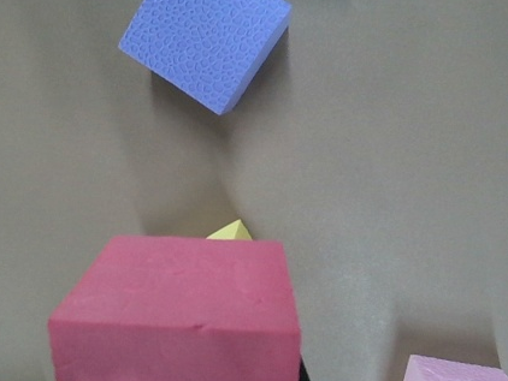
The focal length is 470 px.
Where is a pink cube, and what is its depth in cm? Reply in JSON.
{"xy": [175, 335], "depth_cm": 10.9}
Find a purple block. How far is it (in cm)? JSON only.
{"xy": [205, 29], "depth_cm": 21.8}
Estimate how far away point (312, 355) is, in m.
0.317
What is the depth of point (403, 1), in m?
0.260
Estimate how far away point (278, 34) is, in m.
0.244
